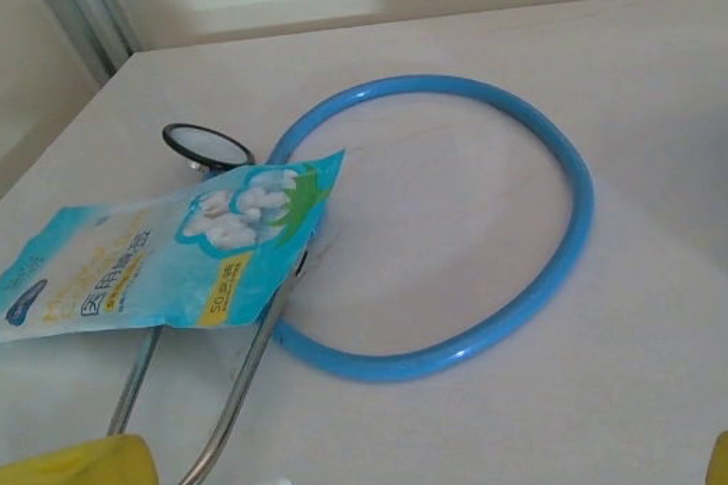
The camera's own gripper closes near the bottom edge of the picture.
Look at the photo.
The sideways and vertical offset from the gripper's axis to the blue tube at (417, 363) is 0.3 cm to the left and 4.2 cm down.
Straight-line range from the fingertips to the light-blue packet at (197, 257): 13.8 cm.
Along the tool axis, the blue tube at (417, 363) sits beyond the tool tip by 8.5 cm.
